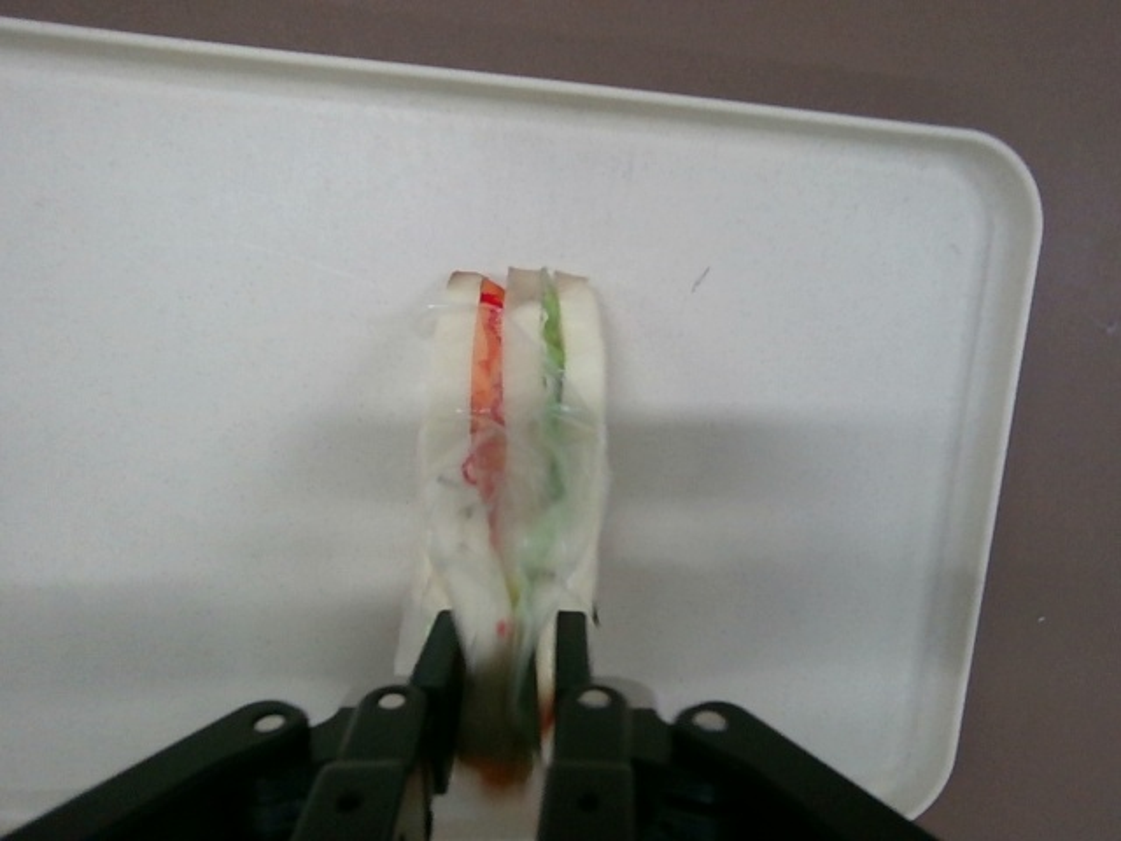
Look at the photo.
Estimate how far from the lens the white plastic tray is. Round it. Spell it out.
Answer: nine inches
